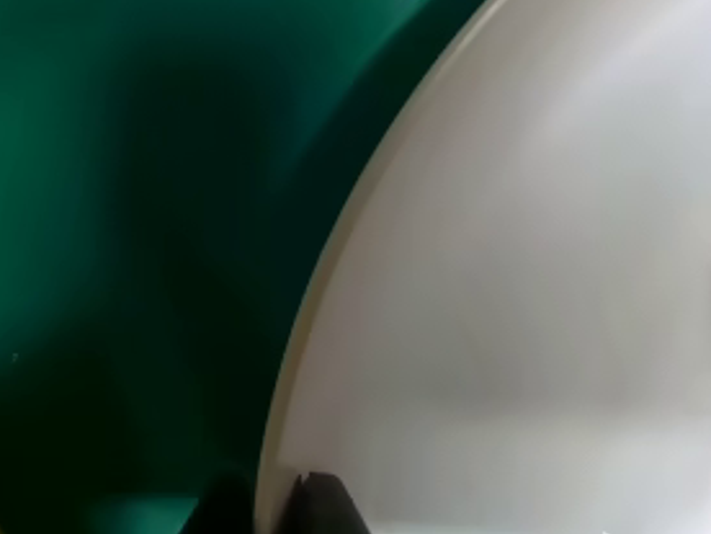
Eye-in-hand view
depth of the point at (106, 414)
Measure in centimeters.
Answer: 9.8 cm
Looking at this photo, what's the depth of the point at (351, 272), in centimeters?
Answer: 9.4 cm
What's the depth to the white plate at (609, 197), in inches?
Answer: 3.8 in
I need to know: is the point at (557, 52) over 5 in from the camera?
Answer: No
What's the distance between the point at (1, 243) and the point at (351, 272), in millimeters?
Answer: 40 mm
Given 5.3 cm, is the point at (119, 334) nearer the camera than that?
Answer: No
